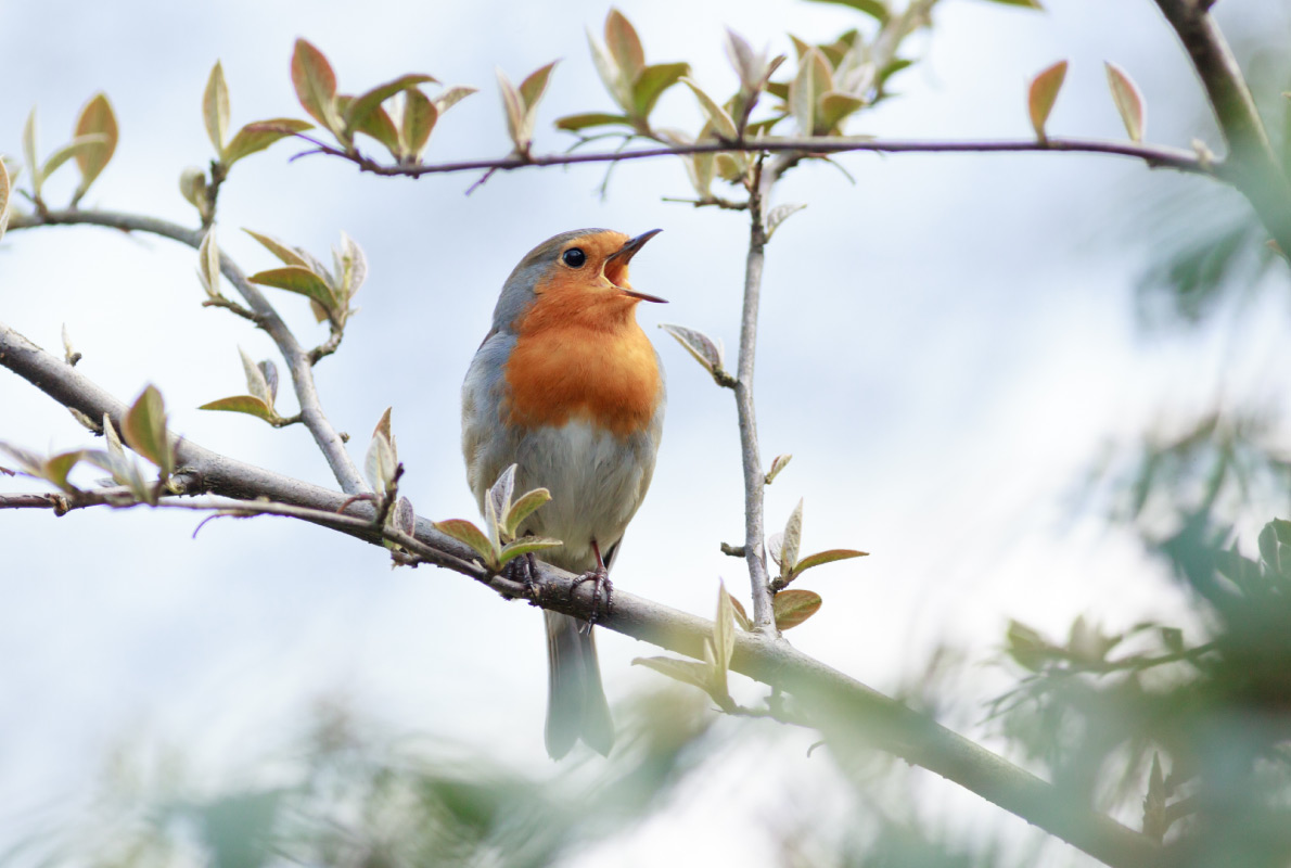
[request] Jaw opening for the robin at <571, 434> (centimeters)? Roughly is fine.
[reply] 6 cm.
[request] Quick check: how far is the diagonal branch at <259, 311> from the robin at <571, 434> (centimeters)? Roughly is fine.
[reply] 13 cm.
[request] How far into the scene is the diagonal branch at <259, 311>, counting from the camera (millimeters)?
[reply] 381 mm.
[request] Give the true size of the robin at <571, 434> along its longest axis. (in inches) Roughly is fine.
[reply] 6 in.
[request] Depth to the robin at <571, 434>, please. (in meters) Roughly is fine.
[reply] 0.50 m.
